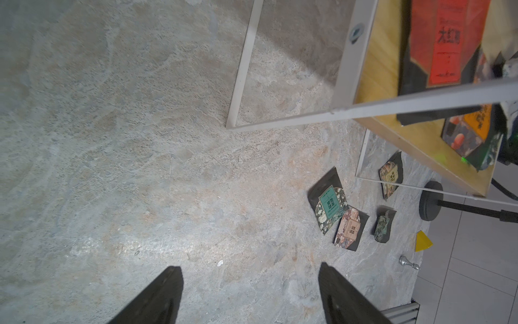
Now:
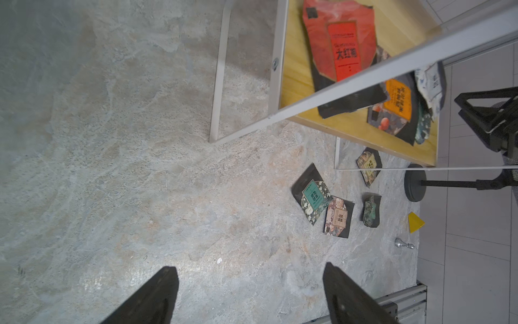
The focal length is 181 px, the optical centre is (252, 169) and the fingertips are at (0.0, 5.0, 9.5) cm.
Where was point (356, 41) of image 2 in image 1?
[463, 21]
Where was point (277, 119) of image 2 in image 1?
[343, 116]
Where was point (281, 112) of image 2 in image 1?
[355, 109]
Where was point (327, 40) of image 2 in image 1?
[433, 9]
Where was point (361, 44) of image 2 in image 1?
[467, 27]
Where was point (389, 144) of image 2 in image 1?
[454, 167]
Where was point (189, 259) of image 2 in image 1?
[187, 259]
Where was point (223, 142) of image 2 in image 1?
[242, 130]
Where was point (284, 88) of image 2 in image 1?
[365, 73]
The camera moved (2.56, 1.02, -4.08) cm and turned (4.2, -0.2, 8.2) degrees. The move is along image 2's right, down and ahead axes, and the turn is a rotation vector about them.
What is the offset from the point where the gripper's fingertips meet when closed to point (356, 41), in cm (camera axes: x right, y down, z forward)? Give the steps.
In image 1: (463, 21)
Lens distortion: small
Without the rotation = (463, 21) rotated by (-4.2, 0.2, -8.2) degrees = (431, 15)
Parallax in x = 431 - 356 = 75 px
Pixels from centre = 431 - 252 = 179 px
Depth = (focal length × move right - pixels from centre × move ahead) / parallax = (181 × 2.56 - 179 × (-4.08)) / 75 = (463.36 - (-730.32)) / 75 = 1193.68 / 75 = 15.9 cm
Right of the camera ≈ 9.2 cm
Down from the camera ≈ -10.5 cm
From the fingertips = (right, down, depth) - fingertips = (9.2, -10.5, 15.9) - (0.0, 5.0, 9.5) = (9.2, -15.5, 6.4) cm
Would the fingertips close on that exact spot? no
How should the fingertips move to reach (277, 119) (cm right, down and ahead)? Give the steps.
In image 1: (343, 116)
Lens distortion: small
Without the rotation = (343, 116) rotated by (-4.2, 0.2, -8.2) degrees = (334, 118)
Parallax in x = 334 - 277 = 57 px
Pixels from centre = 334 - 252 = 82 px
Depth = (focal length × move right - pixels from centre × move ahead) / parallax = (181 × 2.56 - 82 × (-4.08)) / 57 = (463.36 - (-334.56)) / 57 = 797.92 / 57 = 14.0 cm
Right of the camera ≈ 1.9 cm
Down from the camera ≈ -3.7 cm
From the fingertips = (right, down, depth) - fingertips = (1.9, -3.7, 14.0) - (0.0, 5.0, 9.5) = (1.9, -8.7, 4.5) cm
Would the fingertips close on that exact spot? no
